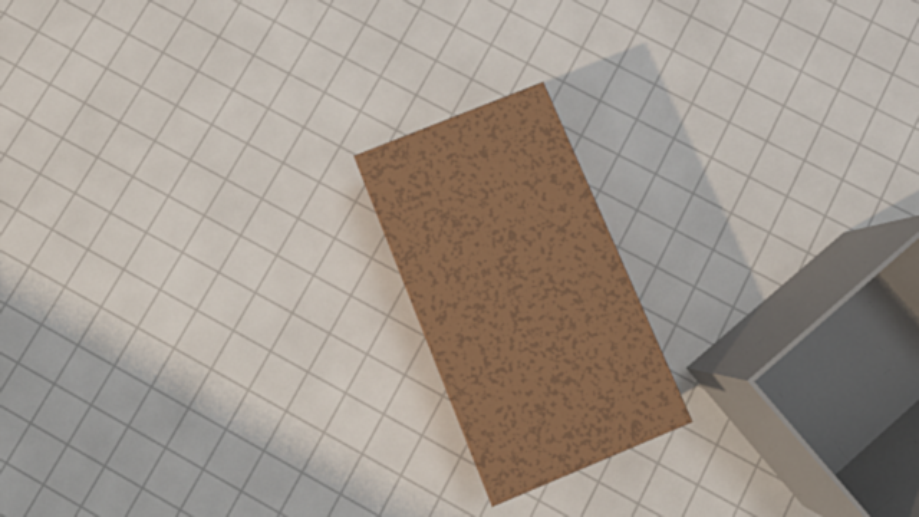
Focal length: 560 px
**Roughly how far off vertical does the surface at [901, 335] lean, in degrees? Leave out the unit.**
90

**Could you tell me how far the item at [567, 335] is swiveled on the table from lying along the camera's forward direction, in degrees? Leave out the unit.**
22

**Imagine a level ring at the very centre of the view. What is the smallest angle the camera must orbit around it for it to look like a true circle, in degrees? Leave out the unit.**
6

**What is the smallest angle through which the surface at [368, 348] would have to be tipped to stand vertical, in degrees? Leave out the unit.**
90

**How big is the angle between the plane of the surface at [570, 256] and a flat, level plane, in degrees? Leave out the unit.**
0

